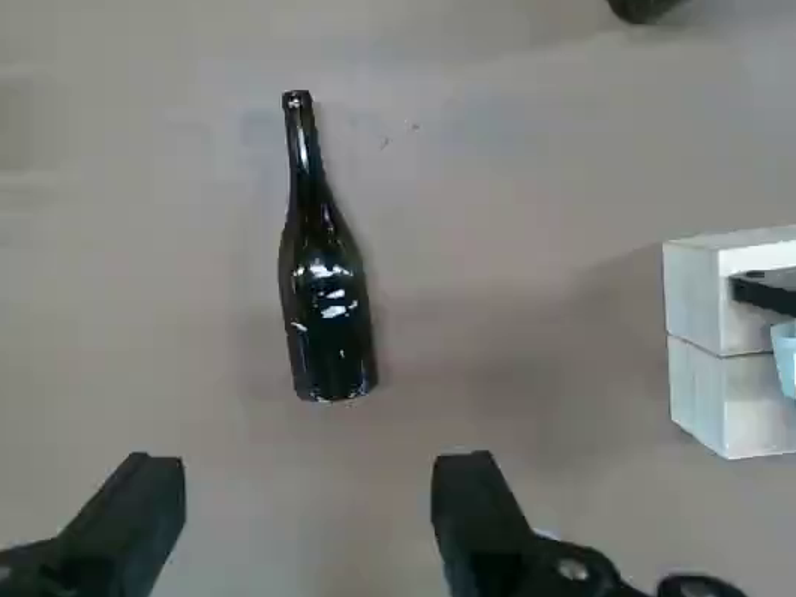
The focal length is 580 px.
Prompt: Which way, left or right in the camera's view, would the wooden block at (729, 402) move if kicked on the side turned away from the bottle at (323, 290)?
1) right 2) left
Response: 2

Prompt: In a horizontally flipped, selfie-style version of this photo, is the wooden block at (729, 402) on the right or left?
1) right 2) left
Response: 2

